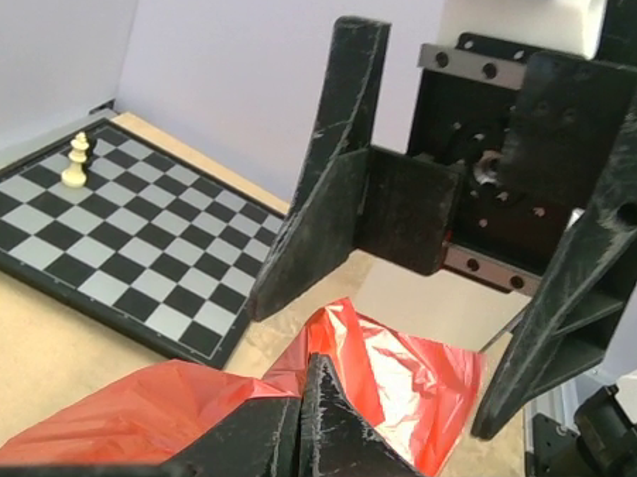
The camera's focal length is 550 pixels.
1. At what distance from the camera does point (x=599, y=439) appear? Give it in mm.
About 546 millimetres.
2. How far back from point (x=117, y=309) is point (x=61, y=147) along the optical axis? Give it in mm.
About 159 millimetres.
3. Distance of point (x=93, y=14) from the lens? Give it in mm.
About 738 millimetres.
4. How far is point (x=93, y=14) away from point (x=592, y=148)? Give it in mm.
About 719 millimetres.
